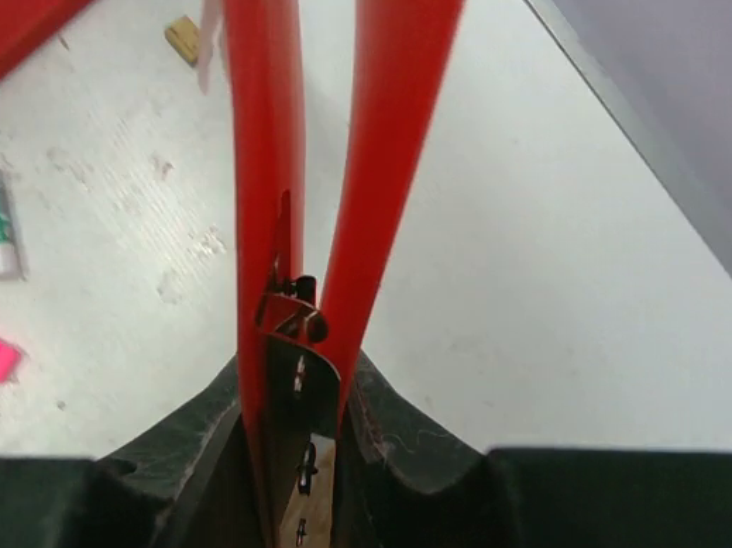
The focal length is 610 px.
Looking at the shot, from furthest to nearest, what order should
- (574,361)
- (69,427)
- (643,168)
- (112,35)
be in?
1. (643,168)
2. (574,361)
3. (112,35)
4. (69,427)

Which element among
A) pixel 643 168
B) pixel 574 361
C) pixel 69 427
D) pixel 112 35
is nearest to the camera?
pixel 69 427

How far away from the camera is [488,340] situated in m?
0.500

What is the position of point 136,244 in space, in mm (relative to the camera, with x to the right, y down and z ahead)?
(-171, -22, 442)

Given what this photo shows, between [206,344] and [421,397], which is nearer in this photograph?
[206,344]

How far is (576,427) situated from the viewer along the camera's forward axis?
50.8 cm

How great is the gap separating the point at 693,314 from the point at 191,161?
44.3 cm

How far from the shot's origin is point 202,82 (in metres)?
0.473

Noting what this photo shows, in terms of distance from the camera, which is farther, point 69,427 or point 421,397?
point 421,397

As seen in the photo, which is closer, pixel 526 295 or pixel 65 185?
pixel 65 185

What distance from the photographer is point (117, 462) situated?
7.5 cm

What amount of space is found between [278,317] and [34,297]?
39.1 cm

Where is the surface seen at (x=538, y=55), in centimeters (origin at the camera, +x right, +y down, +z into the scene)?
(15.0, -19.2, 55.2)

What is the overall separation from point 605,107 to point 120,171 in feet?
1.379

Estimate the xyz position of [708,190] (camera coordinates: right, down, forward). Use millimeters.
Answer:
(305, -74, 572)

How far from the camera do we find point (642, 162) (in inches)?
22.14

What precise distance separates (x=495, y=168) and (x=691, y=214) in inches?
7.44

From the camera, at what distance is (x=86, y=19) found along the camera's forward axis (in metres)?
0.457

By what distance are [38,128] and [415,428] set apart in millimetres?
449

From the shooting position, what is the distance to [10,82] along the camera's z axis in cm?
43.6

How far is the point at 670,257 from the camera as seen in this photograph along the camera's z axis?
1.819 feet

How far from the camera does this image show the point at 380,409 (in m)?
0.096

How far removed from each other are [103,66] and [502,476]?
0.501m
